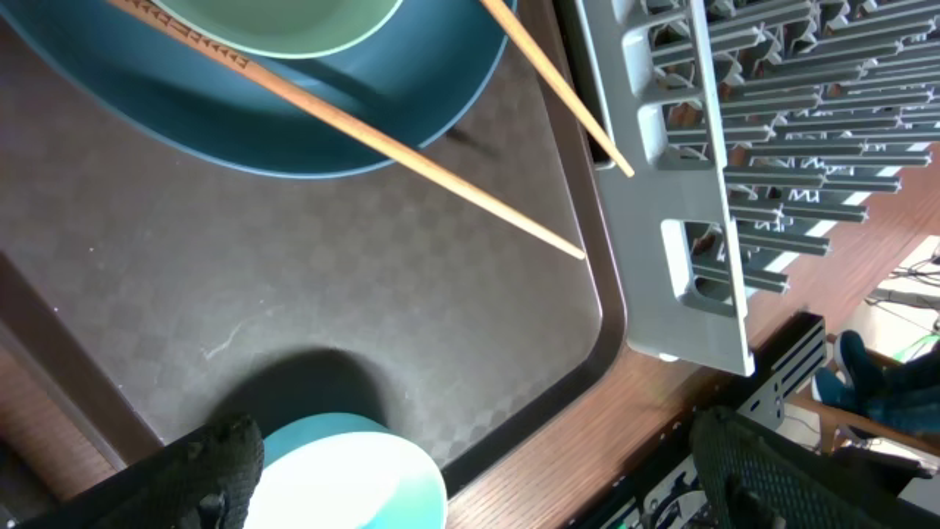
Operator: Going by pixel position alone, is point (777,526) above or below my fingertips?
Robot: In the image, point (777,526) is below the fingertips.
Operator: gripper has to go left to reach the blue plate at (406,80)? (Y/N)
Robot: Y
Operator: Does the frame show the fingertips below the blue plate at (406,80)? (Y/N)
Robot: Y.
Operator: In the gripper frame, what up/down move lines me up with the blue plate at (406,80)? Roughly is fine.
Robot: Move the gripper 2 inches up.
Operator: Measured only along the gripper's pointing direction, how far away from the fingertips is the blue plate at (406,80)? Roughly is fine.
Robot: Close to 7 inches.
